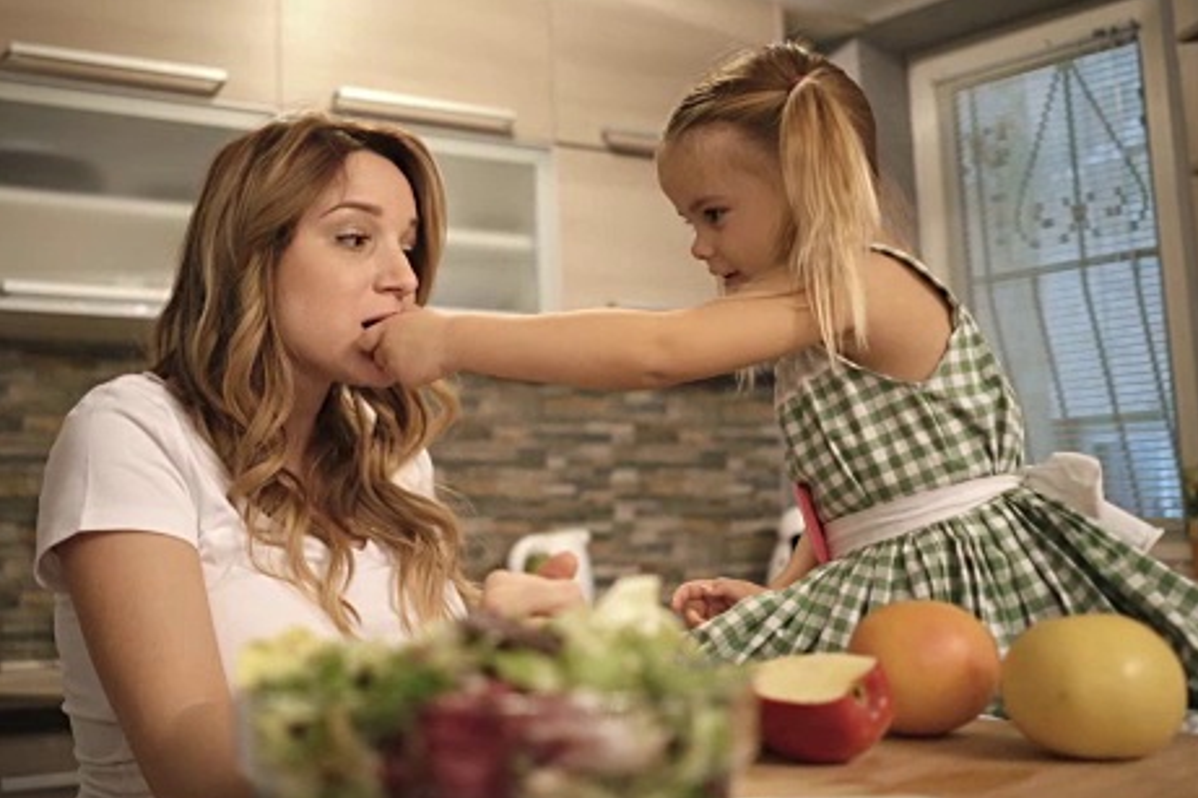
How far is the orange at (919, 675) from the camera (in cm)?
89.0
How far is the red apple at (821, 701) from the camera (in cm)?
78.6
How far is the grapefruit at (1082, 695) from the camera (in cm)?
79.6
